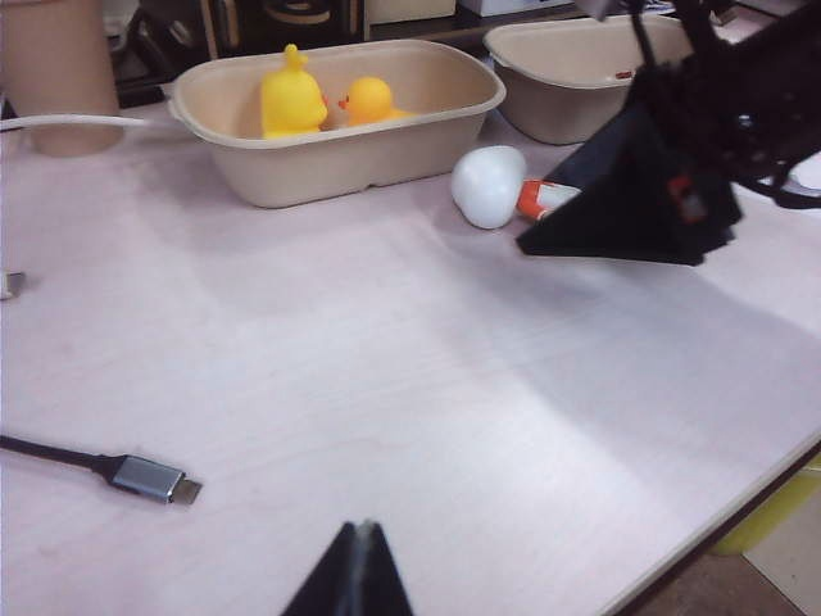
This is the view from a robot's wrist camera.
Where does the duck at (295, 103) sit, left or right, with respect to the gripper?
left

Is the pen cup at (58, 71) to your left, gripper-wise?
yes

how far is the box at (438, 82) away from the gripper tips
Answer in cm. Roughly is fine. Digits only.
35

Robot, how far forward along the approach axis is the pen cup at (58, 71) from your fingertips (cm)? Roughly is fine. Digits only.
27

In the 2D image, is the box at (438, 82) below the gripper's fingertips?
no

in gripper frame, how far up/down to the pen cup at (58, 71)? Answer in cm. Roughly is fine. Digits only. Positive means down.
-4

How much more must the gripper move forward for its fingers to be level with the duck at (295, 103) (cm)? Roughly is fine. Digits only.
29

